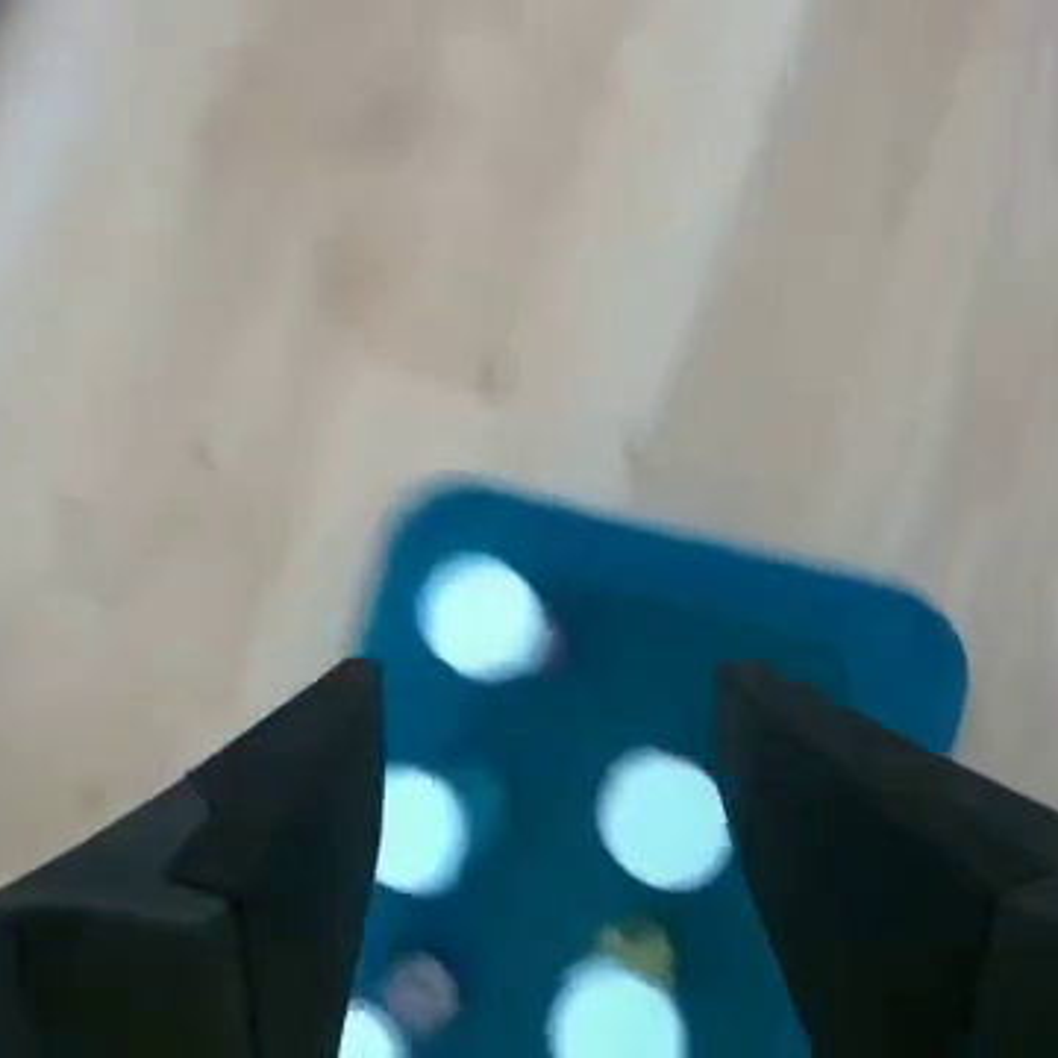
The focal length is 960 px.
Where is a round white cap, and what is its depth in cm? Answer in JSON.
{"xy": [421, 812], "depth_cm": 20.9}
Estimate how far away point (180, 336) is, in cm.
31.8
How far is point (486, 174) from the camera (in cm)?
29.9
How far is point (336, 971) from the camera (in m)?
0.08
